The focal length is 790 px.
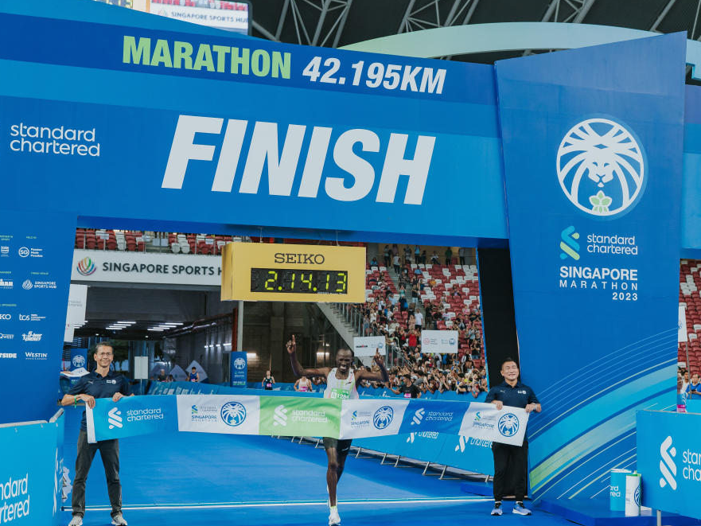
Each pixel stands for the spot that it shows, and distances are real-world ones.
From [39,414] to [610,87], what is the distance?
8064 millimetres

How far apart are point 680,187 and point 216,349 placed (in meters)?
29.9

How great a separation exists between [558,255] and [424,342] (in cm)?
821

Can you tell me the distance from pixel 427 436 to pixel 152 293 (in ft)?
81.2

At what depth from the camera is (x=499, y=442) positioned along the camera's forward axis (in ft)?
30.8

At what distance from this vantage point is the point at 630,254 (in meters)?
10.4

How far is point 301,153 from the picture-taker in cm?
948

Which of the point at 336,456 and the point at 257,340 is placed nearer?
the point at 336,456

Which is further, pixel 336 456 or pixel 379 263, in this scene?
pixel 379 263

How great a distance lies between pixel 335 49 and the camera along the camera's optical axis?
977cm

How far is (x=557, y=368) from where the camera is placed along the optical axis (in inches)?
394

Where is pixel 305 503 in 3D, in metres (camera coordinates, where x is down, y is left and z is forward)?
(3.07, 0.58, 10.08)

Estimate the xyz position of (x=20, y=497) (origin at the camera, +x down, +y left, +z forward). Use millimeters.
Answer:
(1488, 2093, 4986)

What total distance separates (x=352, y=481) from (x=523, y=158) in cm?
569

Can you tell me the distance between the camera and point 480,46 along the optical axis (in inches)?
1040

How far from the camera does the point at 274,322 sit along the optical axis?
34359mm

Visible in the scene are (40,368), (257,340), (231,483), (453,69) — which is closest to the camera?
(40,368)

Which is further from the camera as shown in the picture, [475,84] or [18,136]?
[475,84]

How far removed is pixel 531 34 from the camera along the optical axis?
1005 inches

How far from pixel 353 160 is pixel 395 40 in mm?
16029

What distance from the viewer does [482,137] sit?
10154 mm

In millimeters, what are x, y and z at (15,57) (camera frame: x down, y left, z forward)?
(-2231, 3642, 8596)

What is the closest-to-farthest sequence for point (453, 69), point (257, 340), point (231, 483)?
point (453, 69)
point (231, 483)
point (257, 340)
